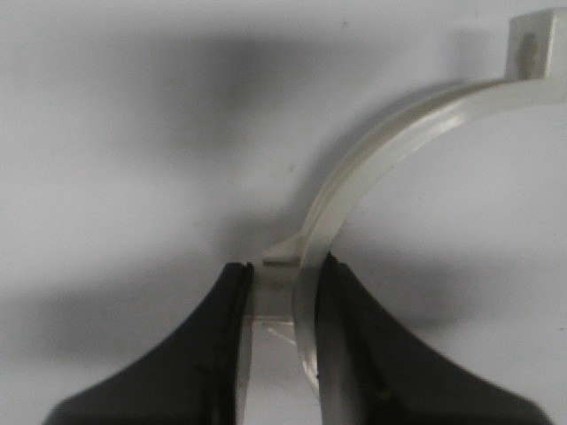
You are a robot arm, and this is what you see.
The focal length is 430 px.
Q1. If I'm looking through this camera, how far away is the surface at [430, 267], in m? Reply in plain English.
A1. The surface at [430, 267] sits about 0.152m away.

Q2. If I'm looking through this camera, how far away is the surface at [493, 191], in m? Reply in plain English.
A2. The surface at [493, 191] sits about 0.152m away.

Q3. If I'm looking through this camera, how far away is the surface at [516, 59], in m? Reply in plain English.
A3. The surface at [516, 59] sits about 0.122m away.

